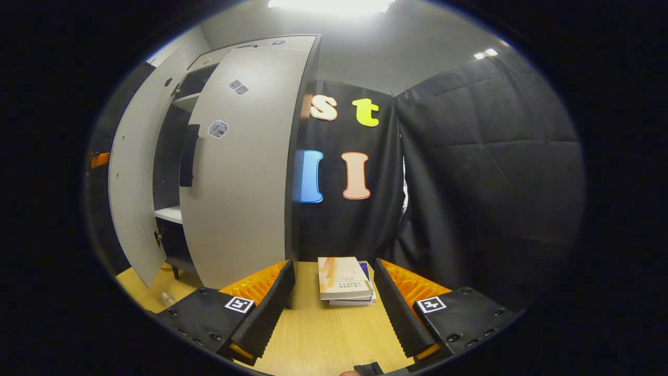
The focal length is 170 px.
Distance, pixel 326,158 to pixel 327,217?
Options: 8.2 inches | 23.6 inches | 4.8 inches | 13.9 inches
13.9 inches
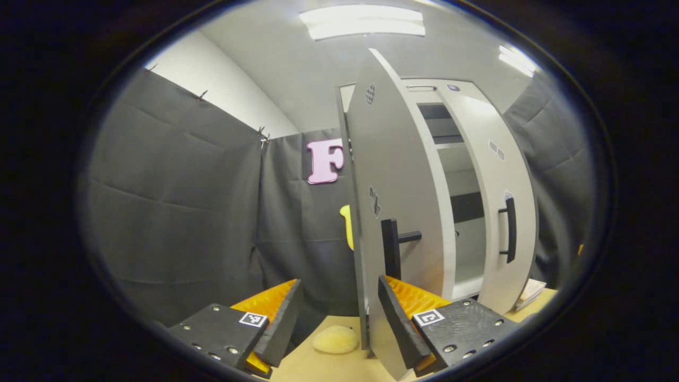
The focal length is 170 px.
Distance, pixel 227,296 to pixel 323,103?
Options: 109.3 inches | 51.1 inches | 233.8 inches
109.3 inches
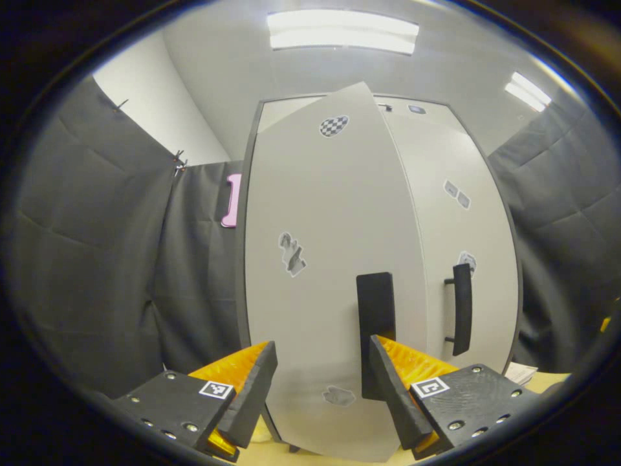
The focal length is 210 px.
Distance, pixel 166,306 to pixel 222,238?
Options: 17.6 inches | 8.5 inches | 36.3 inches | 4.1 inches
17.6 inches
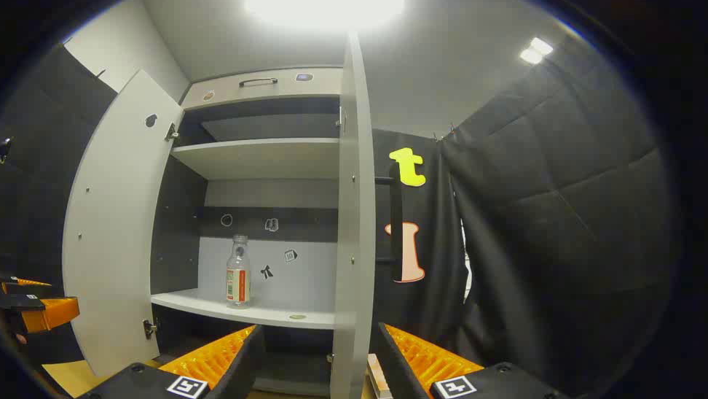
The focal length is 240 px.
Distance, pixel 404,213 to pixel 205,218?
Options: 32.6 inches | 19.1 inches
32.6 inches
